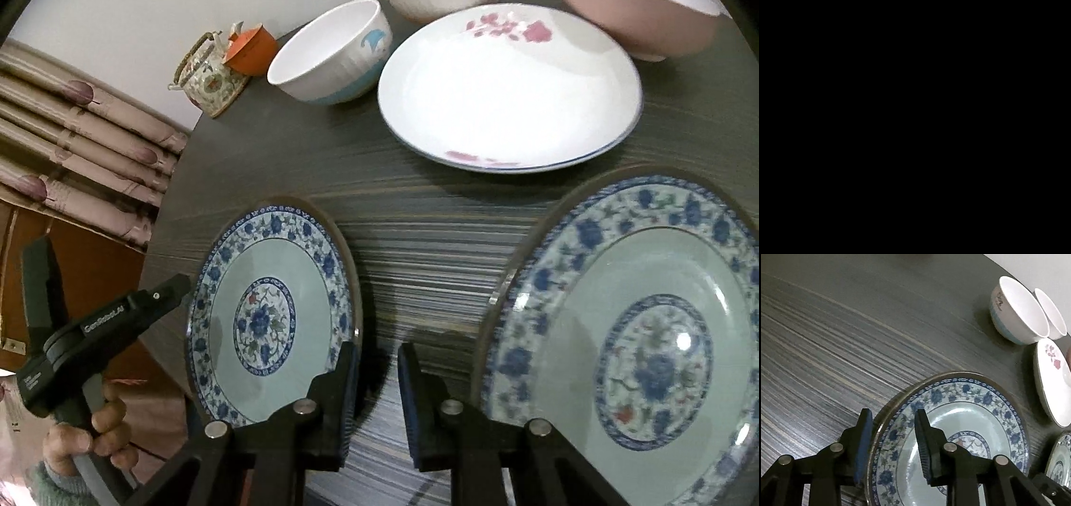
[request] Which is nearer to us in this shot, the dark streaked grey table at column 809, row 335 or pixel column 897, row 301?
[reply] It's the dark streaked grey table at column 809, row 335.
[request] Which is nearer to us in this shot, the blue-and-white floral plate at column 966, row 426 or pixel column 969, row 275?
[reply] It's the blue-and-white floral plate at column 966, row 426.
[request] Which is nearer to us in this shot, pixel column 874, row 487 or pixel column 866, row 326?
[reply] It's pixel column 874, row 487.
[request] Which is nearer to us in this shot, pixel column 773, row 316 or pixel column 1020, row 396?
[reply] It's pixel column 773, row 316.
